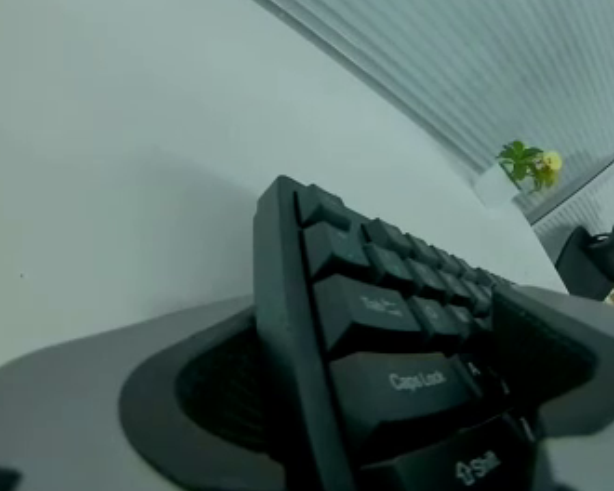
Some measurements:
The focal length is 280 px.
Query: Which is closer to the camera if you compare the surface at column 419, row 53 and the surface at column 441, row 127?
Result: The surface at column 419, row 53
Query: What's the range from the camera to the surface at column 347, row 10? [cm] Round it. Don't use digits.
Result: Twenty-nine centimetres
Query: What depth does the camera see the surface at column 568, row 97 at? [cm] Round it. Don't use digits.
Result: Thirty-four centimetres
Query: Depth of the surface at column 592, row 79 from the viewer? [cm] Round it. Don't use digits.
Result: Thirty centimetres
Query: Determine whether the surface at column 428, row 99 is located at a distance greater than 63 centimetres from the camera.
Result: No
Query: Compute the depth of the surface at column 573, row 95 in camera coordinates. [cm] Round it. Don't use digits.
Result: Thirty-four centimetres
